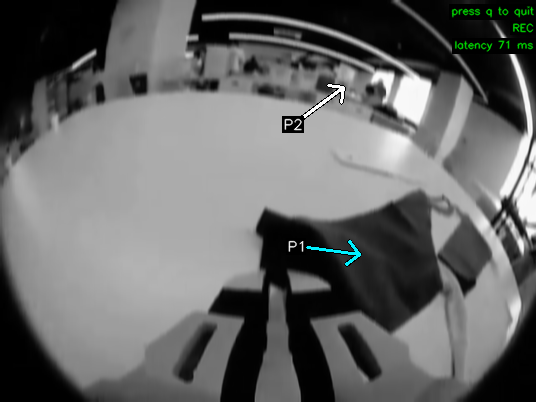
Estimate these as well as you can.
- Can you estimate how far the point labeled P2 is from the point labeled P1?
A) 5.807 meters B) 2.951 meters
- A
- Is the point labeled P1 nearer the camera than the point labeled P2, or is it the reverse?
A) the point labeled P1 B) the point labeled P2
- A
